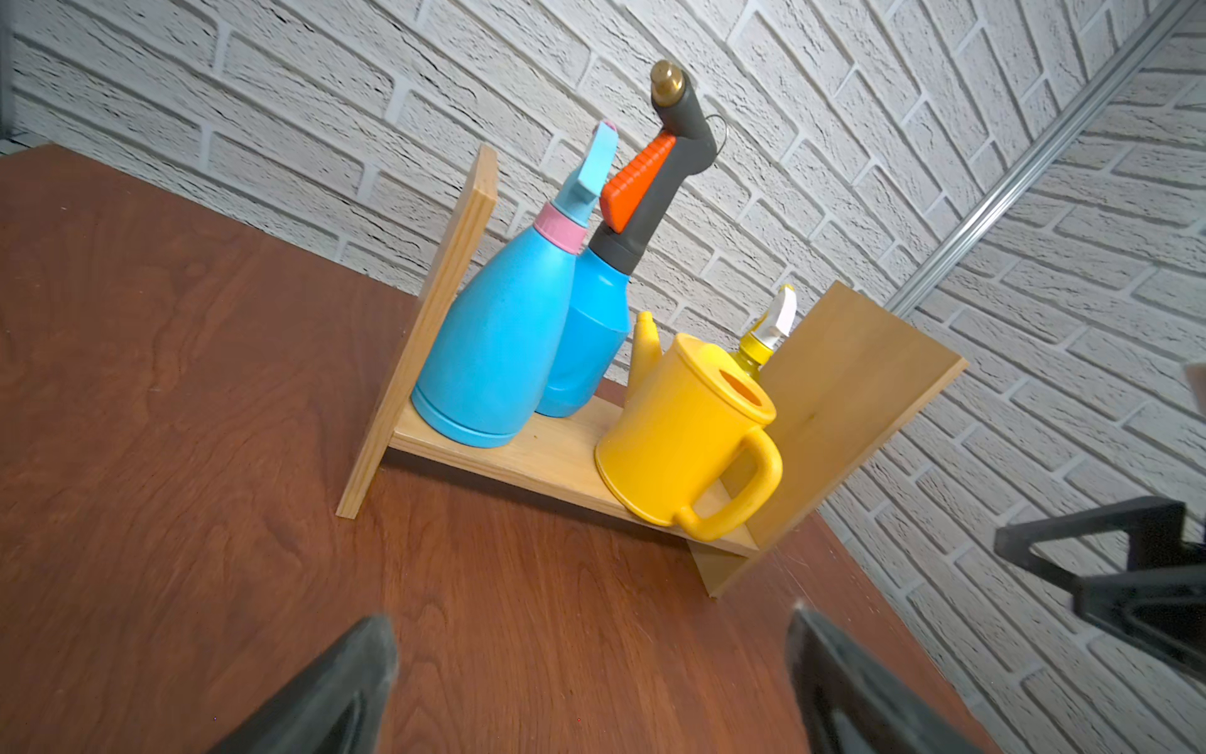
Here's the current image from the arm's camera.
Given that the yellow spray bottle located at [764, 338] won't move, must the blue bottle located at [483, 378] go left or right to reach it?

right

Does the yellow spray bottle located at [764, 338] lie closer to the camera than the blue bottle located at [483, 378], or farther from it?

farther

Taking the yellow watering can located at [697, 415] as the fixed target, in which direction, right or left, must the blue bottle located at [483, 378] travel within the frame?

right

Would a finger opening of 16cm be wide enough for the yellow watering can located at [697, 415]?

yes

